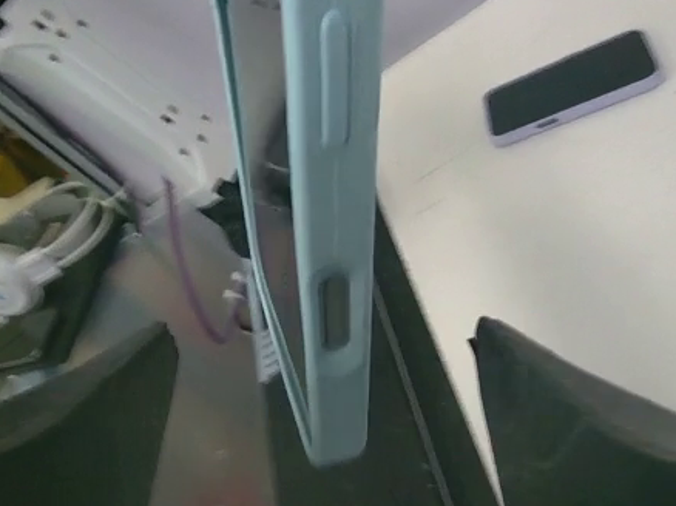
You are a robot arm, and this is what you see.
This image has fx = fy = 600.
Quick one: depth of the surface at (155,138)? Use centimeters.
Depth: 45.4 cm.
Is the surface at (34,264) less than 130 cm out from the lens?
Yes.
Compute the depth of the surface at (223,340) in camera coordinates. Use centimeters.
Close to 61.6 cm.
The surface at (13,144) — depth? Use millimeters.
Estimated at 2637 mm.
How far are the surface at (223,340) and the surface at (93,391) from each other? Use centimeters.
Roughly 52.9 cm in a straight line.
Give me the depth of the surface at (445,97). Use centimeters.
About 64.5 cm.
